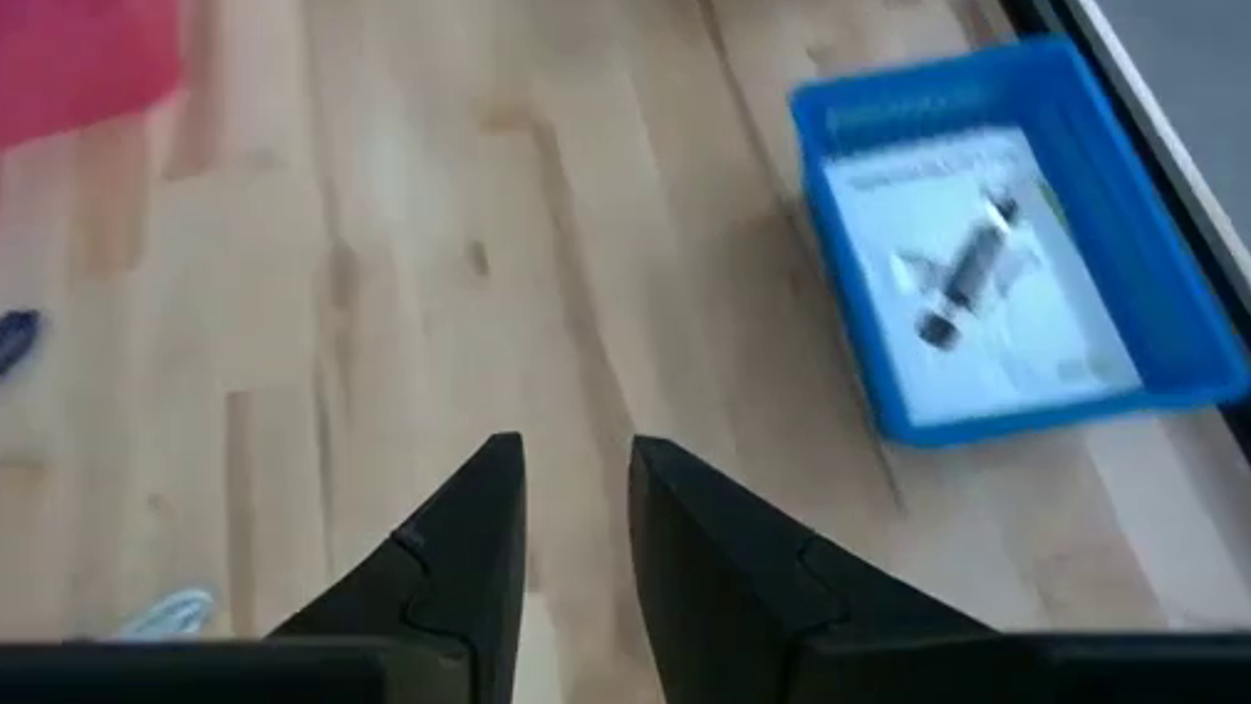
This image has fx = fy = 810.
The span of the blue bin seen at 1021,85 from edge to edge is 0.118 m.
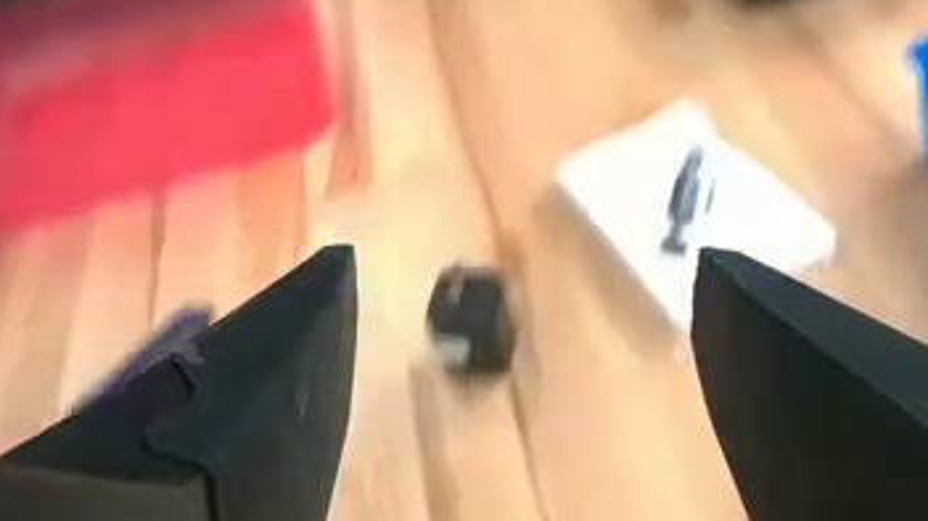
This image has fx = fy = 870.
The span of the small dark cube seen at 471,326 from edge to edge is 0.035 m.
